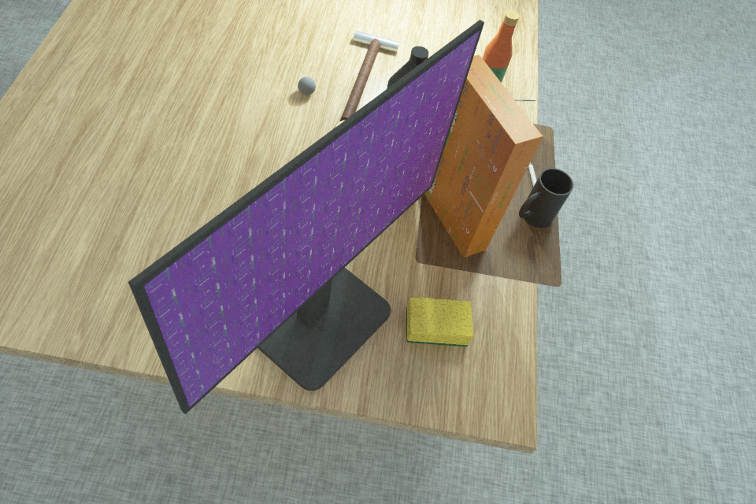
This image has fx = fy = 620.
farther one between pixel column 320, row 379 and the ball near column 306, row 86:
ball near column 306, row 86
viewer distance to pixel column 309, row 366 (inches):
40.3
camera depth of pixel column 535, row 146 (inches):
37.9
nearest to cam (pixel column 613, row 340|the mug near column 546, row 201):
mug near column 546, row 201
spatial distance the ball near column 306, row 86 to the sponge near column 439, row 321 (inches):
24.5
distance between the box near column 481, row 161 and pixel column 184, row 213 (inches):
22.2
